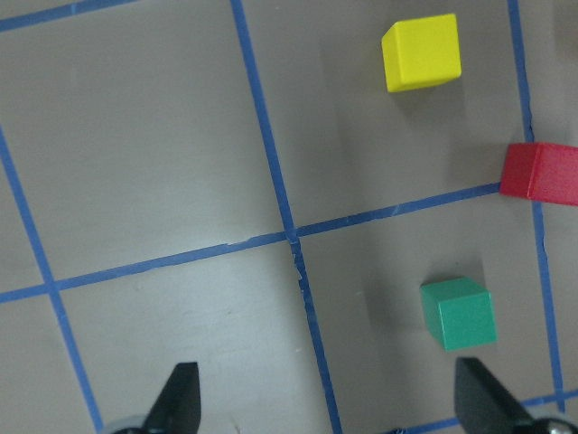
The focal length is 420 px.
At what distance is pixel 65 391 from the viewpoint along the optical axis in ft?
1.405

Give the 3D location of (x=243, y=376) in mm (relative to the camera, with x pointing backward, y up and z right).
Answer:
(-432, -166, -51)

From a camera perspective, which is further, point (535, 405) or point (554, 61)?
point (535, 405)

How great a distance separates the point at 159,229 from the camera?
0.405 meters

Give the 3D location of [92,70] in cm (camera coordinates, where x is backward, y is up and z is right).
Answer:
(-37.9, 13.3, -18.2)

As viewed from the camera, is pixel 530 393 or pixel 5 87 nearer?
pixel 5 87

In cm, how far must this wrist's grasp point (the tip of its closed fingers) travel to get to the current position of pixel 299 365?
28.9

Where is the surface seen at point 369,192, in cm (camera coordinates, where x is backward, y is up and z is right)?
(-40.6, 2.3, 7.5)

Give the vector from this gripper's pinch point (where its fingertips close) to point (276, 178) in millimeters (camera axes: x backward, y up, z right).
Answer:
(-240, 95, -27)

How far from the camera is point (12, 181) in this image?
39.2 cm

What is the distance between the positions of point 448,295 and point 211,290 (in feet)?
0.742

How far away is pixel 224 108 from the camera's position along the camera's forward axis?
1.275 feet

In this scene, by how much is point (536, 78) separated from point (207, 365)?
1.404 feet

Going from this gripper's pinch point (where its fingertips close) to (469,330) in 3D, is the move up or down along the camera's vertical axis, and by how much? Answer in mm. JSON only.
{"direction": "down", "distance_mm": 46}

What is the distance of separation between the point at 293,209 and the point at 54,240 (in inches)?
9.14

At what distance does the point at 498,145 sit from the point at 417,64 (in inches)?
5.02

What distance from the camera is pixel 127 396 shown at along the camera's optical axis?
1.416 feet

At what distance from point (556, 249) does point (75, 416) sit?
524 mm

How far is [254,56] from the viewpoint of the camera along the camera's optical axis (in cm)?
38.2

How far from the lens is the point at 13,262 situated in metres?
0.405

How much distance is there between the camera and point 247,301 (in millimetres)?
420

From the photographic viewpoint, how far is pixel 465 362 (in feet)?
0.455

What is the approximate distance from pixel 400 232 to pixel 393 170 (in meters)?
0.062

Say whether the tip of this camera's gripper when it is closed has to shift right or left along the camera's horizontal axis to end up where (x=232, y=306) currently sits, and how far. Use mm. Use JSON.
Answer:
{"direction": "left", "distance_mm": 73}

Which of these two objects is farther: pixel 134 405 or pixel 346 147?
pixel 134 405
